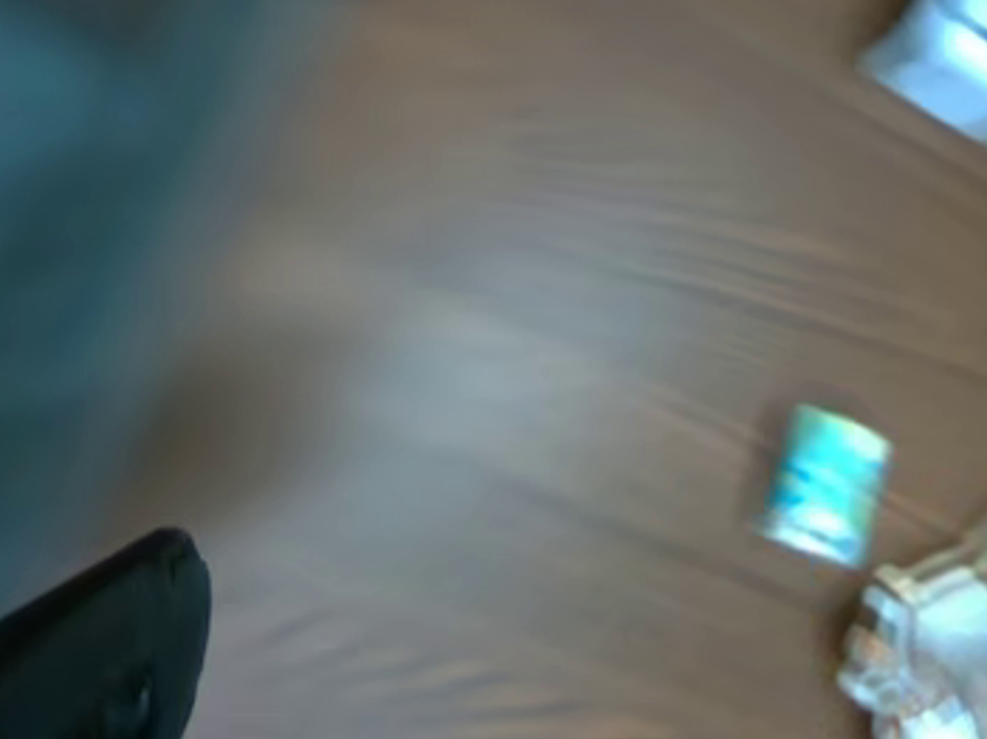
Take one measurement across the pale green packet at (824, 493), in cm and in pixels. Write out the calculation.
Physical size ≈ 7.5 cm
Opposite edges: (809, 551), (846, 418)
Size in the image = sqrt((846 - 809)^2 + (551 - 418)^2) = 138 px
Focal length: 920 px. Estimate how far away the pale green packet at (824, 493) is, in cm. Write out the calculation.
Distance = focal length * physical size / size in the image = 920 * 7.5 / 138 = 50.0 cm
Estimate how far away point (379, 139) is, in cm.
46.2
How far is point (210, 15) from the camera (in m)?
0.439
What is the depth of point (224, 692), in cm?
40.8
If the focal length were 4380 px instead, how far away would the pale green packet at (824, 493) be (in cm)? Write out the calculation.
Distance = focal length * physical size / size in the image = 4380 * 7.5 / 138 = 238.0 cm
